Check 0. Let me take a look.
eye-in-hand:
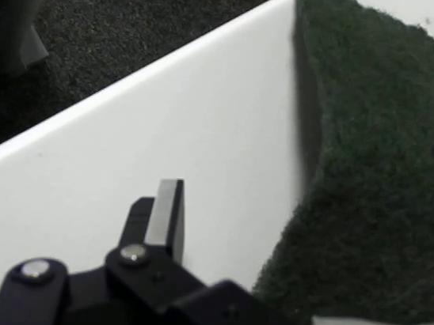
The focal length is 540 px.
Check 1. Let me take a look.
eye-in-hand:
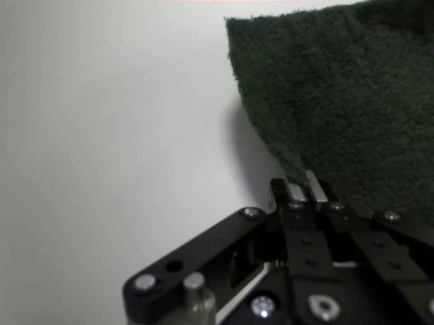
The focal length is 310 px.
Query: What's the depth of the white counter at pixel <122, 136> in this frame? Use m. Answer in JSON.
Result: {"estimate_m": 0.194}
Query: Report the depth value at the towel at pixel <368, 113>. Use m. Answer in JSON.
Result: {"estimate_m": 0.163}
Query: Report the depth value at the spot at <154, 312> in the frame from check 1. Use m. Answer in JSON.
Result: {"estimate_m": 0.081}
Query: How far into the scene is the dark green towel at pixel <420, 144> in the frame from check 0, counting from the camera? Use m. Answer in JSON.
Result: {"estimate_m": 0.179}
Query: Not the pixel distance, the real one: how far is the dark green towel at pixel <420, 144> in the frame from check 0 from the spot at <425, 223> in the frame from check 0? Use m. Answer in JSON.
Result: {"estimate_m": 0.027}
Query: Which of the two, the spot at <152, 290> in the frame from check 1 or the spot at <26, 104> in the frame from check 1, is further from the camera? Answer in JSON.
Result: {"estimate": "spot at <26, 104> in the frame from check 1"}
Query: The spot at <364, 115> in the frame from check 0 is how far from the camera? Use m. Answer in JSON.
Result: {"estimate_m": 0.169}
